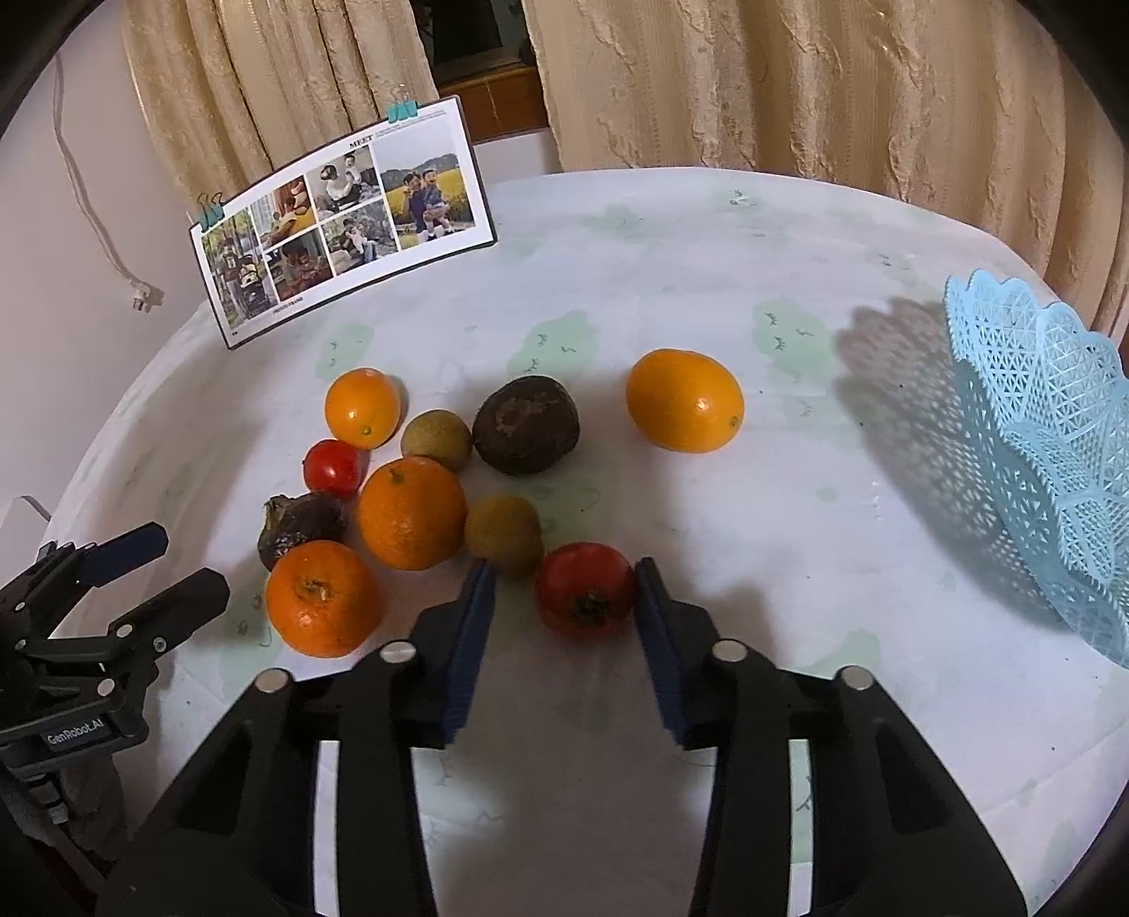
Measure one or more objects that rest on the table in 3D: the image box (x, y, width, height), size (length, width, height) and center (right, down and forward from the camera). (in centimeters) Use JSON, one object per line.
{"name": "yellow-orange lemon", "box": [626, 348, 118, 105], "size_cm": [4.2, 2.7, 3.1], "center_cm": [4.3, -1.6, 15.0]}
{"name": "brown kiwi-like fruit", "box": [472, 375, 108, 101], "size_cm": [3.7, 3.4, 2.2], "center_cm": [-1.4, -0.8, 16.3]}

